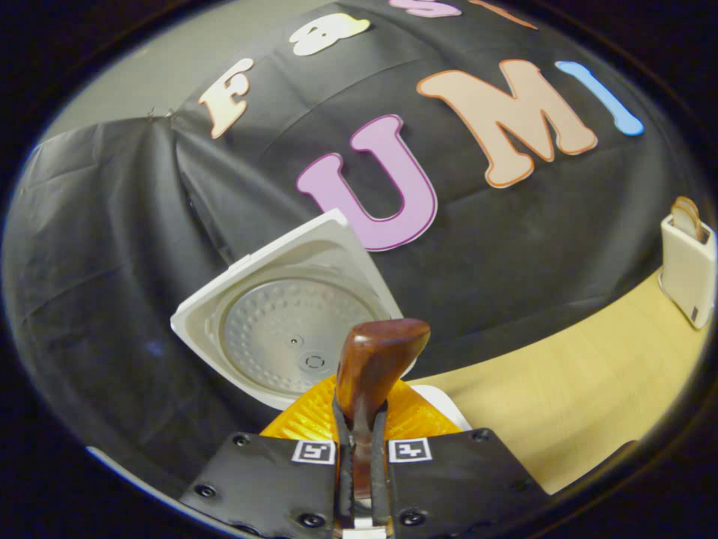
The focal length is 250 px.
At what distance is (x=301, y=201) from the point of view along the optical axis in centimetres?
52.6

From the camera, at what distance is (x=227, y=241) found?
1.868 feet

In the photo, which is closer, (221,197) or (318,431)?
(318,431)

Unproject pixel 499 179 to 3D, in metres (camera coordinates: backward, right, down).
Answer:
(-0.386, 0.275, -0.203)

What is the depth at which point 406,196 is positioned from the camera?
45.5 cm

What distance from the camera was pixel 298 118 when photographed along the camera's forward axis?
1.428 feet

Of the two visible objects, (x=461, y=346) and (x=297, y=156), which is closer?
(x=297, y=156)

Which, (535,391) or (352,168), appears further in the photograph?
(352,168)

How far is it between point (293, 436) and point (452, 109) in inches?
21.96

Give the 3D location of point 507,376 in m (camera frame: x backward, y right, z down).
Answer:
(-0.357, 0.286, 0.231)

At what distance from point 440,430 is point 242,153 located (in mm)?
693

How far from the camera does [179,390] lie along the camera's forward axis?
1.277 feet

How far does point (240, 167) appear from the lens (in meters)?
0.524

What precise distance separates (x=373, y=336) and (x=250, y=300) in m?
0.159

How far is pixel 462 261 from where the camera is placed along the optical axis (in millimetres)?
480

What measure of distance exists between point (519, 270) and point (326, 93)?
0.612 meters

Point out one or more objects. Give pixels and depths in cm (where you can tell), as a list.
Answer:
- wooden spoon [376, 363]: 8.0 cm
- open lid [289, 322]: 21.7 cm
- table [577, 404]
- white toaster [689, 262]

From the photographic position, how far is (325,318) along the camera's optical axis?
221mm
